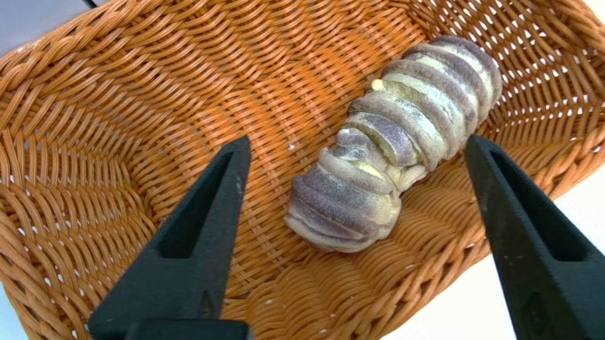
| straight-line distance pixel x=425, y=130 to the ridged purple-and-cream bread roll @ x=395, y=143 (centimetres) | 2 |
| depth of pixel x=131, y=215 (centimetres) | 23 |
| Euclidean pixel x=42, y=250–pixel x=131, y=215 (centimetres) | 6 |
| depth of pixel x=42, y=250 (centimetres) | 17 |
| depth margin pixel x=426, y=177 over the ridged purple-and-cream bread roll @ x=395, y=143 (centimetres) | 5 |
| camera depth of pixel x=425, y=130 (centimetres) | 19 |
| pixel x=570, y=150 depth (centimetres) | 16 |
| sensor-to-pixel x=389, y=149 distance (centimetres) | 19 |
